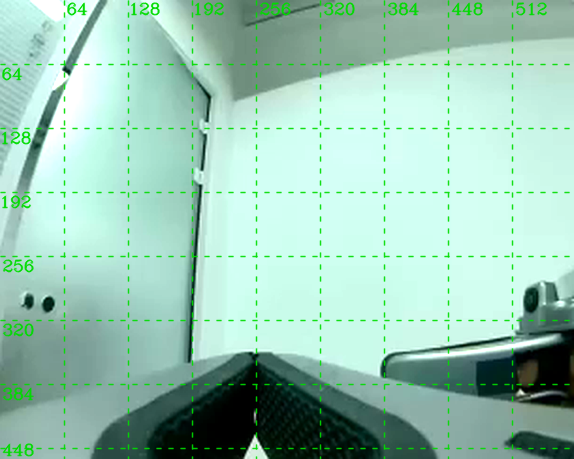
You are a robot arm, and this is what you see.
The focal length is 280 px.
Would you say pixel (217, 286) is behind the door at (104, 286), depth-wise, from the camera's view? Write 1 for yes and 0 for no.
1

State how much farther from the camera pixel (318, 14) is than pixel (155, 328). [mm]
1057

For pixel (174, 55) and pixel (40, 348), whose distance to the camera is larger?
pixel (174, 55)

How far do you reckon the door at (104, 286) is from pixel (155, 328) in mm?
289

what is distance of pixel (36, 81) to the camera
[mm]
572

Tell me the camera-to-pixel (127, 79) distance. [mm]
884

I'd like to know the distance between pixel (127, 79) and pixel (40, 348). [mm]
943

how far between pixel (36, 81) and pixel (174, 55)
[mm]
784

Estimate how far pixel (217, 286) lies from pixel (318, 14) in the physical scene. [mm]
2253

